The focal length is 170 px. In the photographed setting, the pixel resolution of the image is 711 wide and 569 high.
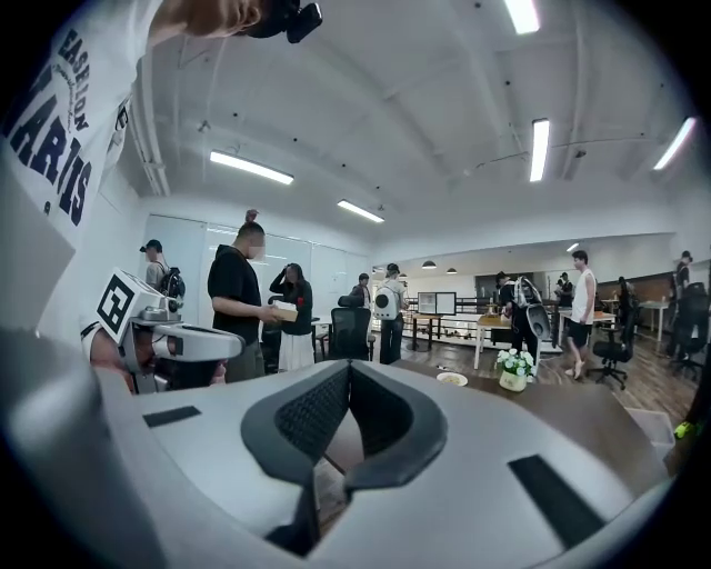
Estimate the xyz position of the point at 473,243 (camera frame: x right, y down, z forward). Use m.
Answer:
(2.709, -0.836, 3.261)

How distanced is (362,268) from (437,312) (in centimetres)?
259.7

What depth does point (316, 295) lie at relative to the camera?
3.922 metres

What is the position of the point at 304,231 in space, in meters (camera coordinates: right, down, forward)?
(-1.138, -1.173, 3.820)

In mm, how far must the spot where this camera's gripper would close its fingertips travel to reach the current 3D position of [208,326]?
3481

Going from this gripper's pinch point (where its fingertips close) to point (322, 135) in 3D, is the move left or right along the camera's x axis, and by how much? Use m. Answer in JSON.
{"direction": "left", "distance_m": 0.500}

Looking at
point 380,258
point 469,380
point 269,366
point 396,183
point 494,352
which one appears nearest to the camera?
point 469,380

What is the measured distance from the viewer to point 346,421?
0.493 m

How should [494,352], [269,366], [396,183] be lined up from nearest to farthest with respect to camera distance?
[269,366] < [494,352] < [396,183]

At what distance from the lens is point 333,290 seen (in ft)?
14.031

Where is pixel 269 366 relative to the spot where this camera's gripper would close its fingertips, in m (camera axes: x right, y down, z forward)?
(-1.207, 1.183, 2.043)

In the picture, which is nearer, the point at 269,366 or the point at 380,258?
the point at 269,366

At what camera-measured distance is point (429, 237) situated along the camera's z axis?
4.095 metres

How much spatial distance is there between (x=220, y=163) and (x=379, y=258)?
4680mm

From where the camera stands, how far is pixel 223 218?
263.3 cm

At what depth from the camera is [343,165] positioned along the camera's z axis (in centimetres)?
301.7

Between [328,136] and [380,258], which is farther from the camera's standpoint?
[380,258]

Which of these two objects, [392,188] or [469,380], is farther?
[392,188]

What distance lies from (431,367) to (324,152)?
3.568 metres

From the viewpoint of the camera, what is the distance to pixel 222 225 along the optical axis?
8.600ft

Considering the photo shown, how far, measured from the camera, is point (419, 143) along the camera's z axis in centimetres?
236.3

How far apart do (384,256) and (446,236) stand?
190.4 centimetres

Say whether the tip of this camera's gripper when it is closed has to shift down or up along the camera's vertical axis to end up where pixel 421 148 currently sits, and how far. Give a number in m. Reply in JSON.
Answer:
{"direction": "up", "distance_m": 2.454}

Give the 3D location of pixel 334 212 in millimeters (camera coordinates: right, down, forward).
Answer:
(-495, -1874, 4406)

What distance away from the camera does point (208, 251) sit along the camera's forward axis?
8.070 feet

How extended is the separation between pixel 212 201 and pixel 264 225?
1.142m

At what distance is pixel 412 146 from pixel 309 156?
1.873 m
